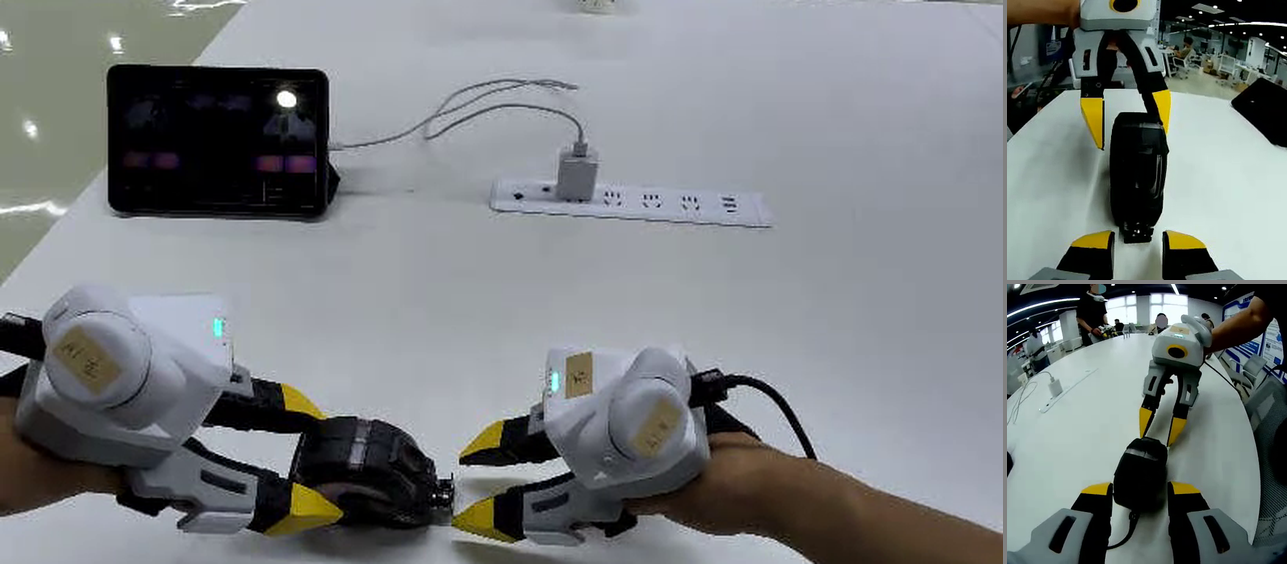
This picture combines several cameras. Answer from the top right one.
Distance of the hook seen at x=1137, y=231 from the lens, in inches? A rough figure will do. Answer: It's 5 inches away.
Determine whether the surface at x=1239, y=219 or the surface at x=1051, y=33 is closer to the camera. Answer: The closer one is the surface at x=1239, y=219.
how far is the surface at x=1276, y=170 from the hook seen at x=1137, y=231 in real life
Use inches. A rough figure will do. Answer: About 10 inches apart.
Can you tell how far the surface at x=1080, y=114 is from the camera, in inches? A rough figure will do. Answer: I'd say 14 inches.
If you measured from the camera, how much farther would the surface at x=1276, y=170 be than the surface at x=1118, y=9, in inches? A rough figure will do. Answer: 4 inches.
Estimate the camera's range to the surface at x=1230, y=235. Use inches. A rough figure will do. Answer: I'd estimate 6 inches.
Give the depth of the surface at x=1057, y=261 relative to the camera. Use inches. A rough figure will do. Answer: Somewhere near 4 inches.
